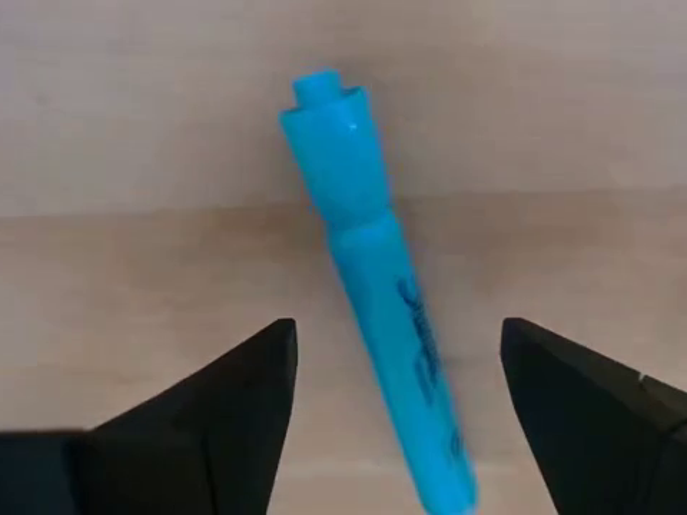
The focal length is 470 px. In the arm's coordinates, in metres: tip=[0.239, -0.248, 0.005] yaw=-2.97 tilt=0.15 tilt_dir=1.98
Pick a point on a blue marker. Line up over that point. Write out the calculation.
Blue marker: at (378, 309)
Where the gripper would land: (404, 342)
Gap right in the image: about -0.006 m
Gap up in the image: about 0.010 m
Image right, in the arm's axes = (cos(yaw), sin(yaw)) = (cos(-2.97), sin(-2.97)) = (-0.985, -0.171)
Image up, in the arm's axes = (-sin(yaw), cos(yaw)) = (0.171, -0.985)
Move = gap right * image right + gap up * image up = -0.006 * (-0.985, -0.171) + 0.010 * (0.171, -0.985) = (0.008, -0.009) m
New position = tip + move = (0.239, -0.248) + (0.008, -0.009) = (0.247, -0.257) m
Distance to move = sqrt(0.008^2 + (-0.009)^2) = 0.012 m
Already lined up (within 0.02 m)? 0.012 < 0.02, so yes
